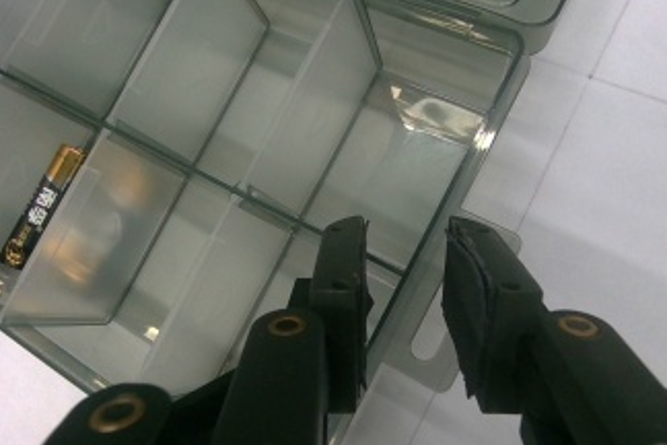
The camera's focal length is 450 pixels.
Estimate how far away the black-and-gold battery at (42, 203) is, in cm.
16.2
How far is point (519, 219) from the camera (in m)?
0.141
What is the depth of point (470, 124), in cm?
14.9
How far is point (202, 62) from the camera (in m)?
0.149
